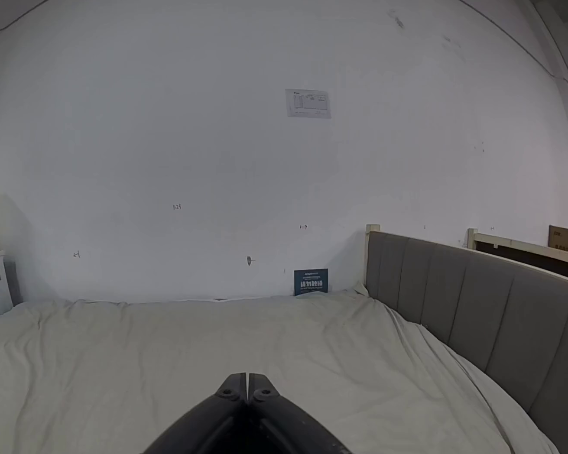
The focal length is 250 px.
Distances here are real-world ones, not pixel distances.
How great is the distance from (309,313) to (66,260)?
1345 mm

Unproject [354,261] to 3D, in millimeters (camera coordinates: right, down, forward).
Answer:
(368, 170, 1247)

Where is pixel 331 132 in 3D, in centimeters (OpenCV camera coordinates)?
(24.7, -48.4, 120.1)

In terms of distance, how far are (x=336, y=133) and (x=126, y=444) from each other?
4.589 feet

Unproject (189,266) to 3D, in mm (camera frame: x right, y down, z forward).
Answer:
(-460, 186, 1126)

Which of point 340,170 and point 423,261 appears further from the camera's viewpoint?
point 340,170

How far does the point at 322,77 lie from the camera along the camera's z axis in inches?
46.41

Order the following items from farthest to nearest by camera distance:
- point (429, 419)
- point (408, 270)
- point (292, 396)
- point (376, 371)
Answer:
point (408, 270)
point (376, 371)
point (292, 396)
point (429, 419)

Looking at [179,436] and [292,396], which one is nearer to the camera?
[179,436]

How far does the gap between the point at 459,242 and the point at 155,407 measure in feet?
5.699

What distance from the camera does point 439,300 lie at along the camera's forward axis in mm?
613

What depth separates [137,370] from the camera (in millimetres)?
487

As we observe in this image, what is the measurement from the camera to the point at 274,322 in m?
0.836

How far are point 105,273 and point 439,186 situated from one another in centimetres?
195.2

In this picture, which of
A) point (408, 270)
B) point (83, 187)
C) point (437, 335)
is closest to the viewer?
point (437, 335)

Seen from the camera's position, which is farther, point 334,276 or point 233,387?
point 334,276

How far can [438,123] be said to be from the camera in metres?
1.285

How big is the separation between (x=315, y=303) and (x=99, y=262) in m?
1.128

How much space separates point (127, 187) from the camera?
106.4 cm

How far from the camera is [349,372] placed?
1.689 ft

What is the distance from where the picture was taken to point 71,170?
3.285ft

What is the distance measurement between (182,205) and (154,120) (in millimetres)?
476

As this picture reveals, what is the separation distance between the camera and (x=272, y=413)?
0.065 m
